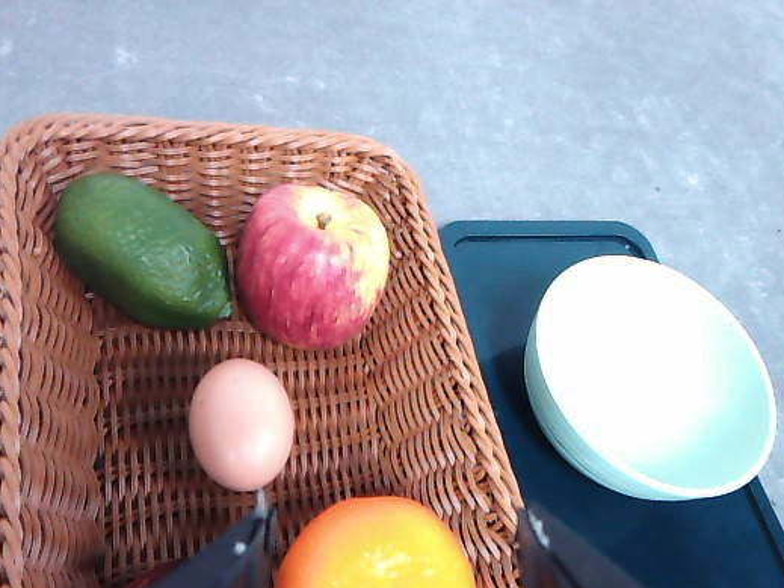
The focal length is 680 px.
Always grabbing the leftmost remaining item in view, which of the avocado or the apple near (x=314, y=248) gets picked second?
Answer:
the apple
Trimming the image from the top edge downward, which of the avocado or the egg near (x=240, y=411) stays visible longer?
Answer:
the egg
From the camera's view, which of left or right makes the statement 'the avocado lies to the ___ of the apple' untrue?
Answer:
right
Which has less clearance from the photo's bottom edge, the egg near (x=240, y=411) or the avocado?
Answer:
the egg
